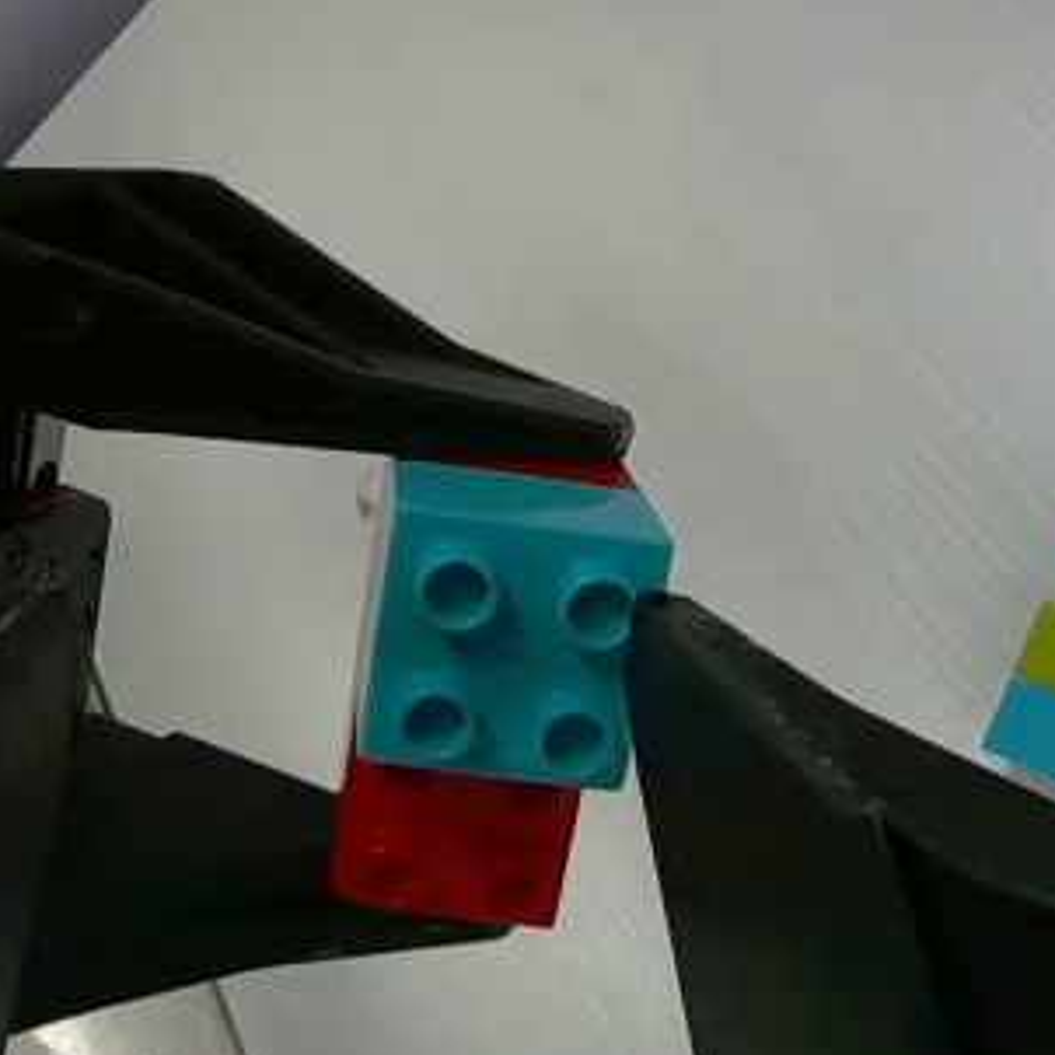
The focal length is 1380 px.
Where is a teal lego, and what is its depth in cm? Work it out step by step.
Location: (508, 574)
Opposite edges: (494, 773), (532, 475)
Size in the image = sqrt((532 - 494)**2 + (773 - 475)**2) = 300 px
Actual size ~ 3.5 cm
Depth = focal length * actual size / size in the image = 1380 * 3.5 / 300 = 16.1 cm
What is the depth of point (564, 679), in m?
0.15
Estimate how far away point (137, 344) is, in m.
0.16
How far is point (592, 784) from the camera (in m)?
0.16
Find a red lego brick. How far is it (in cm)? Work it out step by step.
Location: (431, 843)
Opposite edges: (338, 825), (569, 864)
Size in the image = sqrt((569 - 338)**2 + (864 - 825)**2) = 234 px
Actual size ~ 3.1 cm
Depth = focal length * actual size / size in the image = 1380 * 3.1 / 234 = 18.3 cm
